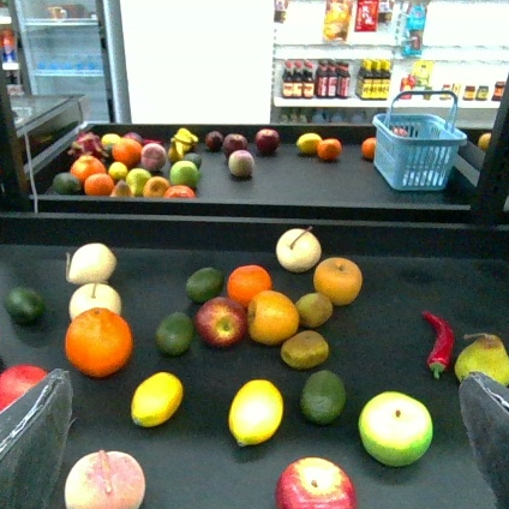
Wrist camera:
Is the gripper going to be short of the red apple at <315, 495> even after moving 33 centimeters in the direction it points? no
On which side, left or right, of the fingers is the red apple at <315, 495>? That's right.
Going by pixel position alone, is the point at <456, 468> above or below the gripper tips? The point at <456, 468> appears below the gripper tips in the picture.
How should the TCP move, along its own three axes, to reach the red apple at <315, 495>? Move 8.2 centimeters to the right, 35.1 centimeters down and 22.7 centimeters forward.
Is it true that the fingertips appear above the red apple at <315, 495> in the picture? Yes.
